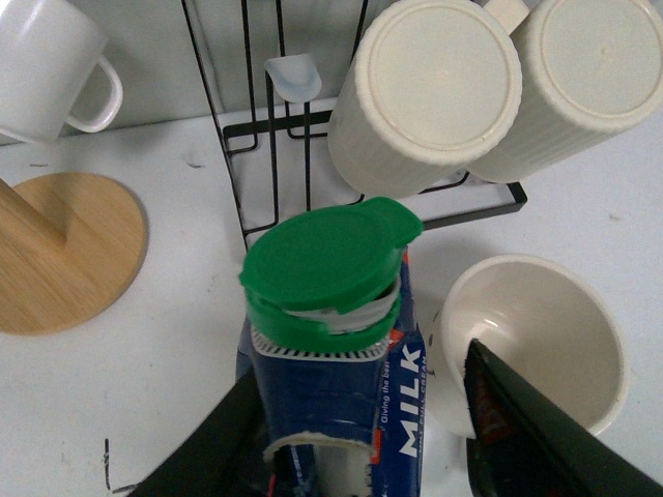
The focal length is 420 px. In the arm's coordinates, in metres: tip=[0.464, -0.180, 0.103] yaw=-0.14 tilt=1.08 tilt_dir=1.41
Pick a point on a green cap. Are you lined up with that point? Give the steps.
Green cap: pixel (325, 259)
Going straight down, the gripper lands at: (367, 342)
Offset right in the picture ≈ -0.012 m
Offset up in the picture ≈ 0.001 m
Picture right, in the arm's axes = (cos(yaw), sin(yaw)) = (cos(-0.14), sin(-0.14)) = (0.990, -0.140)
Picture up, in the arm's axes = (-sin(yaw), cos(yaw)) = (0.140, 0.990)
Move = offset right × picture right + offset up × picture up = -0.012 × (0.990, -0.140) + 0.001 × (0.140, 0.990) = (-0.012, 0.003) m
Target = tip + move = (0.464, -0.180) + (-0.012, 0.003) = (0.452, -0.177) m
Distance to move = √((-0.012)² + 0.003²) = 0.012 m
Lined up (within 0.02 m)? 0.012 < 0.02, so yes
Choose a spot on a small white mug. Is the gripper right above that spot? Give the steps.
Small white mug: pixel (47, 62)
Going straight down, the gripper lands at: (367, 342)
Offset right in the picture ≈ -0.141 m
Offset up in the picture ≈ 0.138 m
Picture right, in the arm's axes = (cos(yaw), sin(yaw)) = (cos(-0.14), sin(-0.14)) = (0.990, -0.140)
Picture up, in the arm's axes = (-sin(yaw), cos(yaw)) = (0.140, 0.990)
Move = offset right × picture right + offset up × picture up = -0.141 × (0.990, -0.140) + 0.138 × (0.140, 0.990) = (-0.120, 0.156) m
Target = tip + move = (0.464, -0.180) + (-0.120, 0.156) = (0.344, -0.024) m
Distance to move = √((-0.120)² + 0.156²) = 0.197 m
Lined up (within 0.02 m)? 0.197 ≥ 0.02, so no
